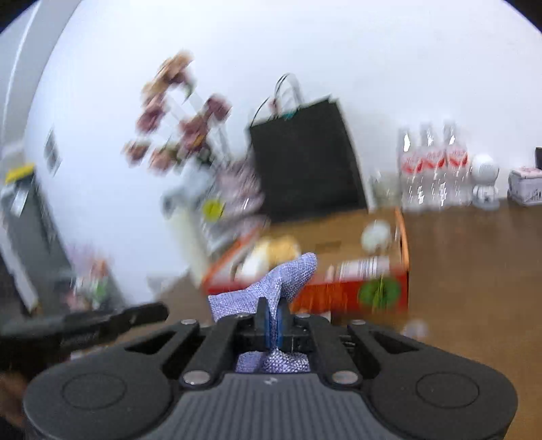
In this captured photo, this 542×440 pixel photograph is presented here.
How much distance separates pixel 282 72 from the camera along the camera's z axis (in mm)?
578

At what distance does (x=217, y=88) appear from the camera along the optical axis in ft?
2.195

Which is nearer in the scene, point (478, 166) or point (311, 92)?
point (478, 166)

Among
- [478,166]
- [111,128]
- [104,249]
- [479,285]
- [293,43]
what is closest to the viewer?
[479,285]

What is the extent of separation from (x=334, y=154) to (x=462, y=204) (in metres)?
0.371

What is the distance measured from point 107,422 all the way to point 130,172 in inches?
48.26

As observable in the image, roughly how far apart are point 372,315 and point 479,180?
466 millimetres

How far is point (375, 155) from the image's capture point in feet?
1.943

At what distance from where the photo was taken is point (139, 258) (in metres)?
1.292

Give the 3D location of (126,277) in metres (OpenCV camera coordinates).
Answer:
(-0.986, 0.223, 1.490)

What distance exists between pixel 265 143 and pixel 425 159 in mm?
401

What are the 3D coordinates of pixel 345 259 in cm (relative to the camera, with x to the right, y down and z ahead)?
(14.1, 3.1, 47.5)

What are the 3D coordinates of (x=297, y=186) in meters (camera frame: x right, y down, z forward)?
(0.064, -0.143, 0.615)

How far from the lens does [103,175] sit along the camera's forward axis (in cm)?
112.3

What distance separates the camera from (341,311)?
333 mm

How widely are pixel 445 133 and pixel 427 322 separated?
0.477m

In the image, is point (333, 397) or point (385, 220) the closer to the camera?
point (333, 397)

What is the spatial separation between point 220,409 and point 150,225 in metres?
1.222

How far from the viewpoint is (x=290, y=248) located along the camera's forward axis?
508 mm

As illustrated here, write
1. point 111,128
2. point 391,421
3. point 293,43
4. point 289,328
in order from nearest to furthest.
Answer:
1. point 391,421
2. point 289,328
3. point 293,43
4. point 111,128

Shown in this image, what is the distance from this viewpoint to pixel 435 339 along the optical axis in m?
0.233

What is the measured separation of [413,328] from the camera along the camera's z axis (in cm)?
26.3

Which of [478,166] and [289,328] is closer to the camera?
[289,328]
